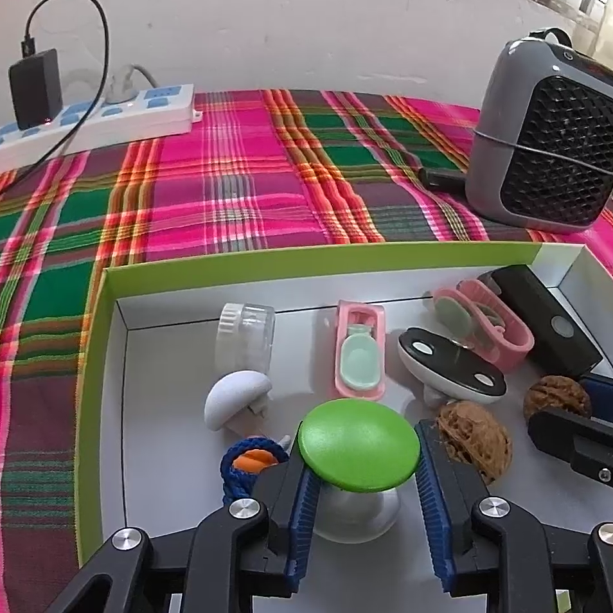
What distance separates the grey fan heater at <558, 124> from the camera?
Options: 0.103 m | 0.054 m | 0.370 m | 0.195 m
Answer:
0.195 m
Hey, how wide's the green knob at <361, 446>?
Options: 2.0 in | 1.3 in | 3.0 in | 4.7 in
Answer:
1.3 in
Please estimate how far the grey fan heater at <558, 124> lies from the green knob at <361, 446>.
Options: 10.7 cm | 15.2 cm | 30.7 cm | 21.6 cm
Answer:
21.6 cm
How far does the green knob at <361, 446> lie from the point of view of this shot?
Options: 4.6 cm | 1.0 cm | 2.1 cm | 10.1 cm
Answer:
10.1 cm
